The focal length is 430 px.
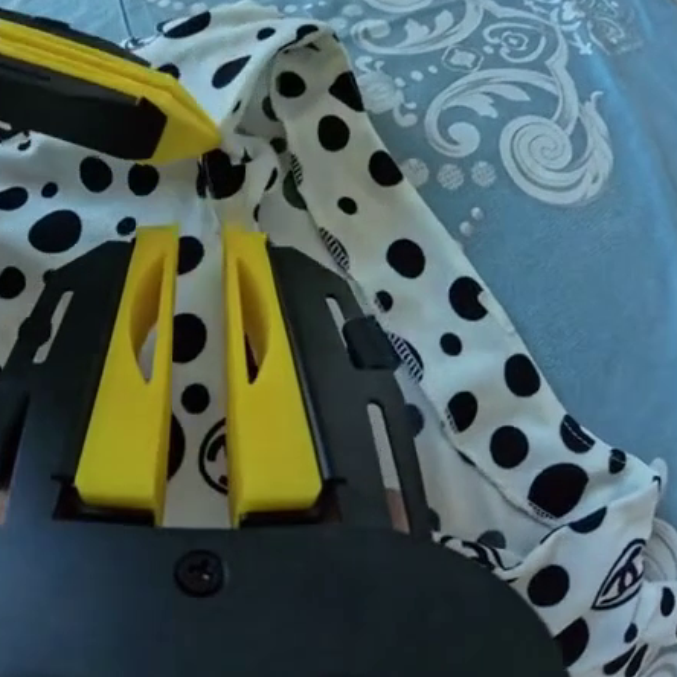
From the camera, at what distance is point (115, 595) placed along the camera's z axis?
0.044m

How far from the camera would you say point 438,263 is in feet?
0.732

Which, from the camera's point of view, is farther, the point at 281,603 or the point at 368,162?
the point at 368,162

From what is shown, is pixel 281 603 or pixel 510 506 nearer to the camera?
pixel 281 603

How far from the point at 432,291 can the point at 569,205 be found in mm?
113

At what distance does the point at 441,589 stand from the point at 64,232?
24.0 cm

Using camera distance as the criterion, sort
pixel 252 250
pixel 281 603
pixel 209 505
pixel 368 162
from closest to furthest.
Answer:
1. pixel 281 603
2. pixel 252 250
3. pixel 209 505
4. pixel 368 162

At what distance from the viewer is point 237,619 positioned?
47 millimetres

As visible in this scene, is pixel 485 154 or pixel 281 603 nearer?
pixel 281 603

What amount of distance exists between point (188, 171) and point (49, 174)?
0.304 ft

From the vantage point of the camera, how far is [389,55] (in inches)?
10.24

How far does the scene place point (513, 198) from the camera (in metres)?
0.241

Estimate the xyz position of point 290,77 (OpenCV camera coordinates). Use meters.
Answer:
(-0.021, -0.153, 0.221)

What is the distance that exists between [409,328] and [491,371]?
46 mm

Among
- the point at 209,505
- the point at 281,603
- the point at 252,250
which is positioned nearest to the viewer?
the point at 281,603

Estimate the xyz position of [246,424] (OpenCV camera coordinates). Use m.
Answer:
(-0.015, 0.015, 0.073)

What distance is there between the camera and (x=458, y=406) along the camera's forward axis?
0.205m

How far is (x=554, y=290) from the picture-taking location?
9.05 inches

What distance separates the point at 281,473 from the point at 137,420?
0.026 metres

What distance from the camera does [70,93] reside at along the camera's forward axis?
0.295ft

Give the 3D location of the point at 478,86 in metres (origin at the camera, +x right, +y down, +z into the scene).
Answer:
(0.107, -0.163, 0.260)

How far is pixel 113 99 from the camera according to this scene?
98mm

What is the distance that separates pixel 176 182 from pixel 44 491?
201 millimetres
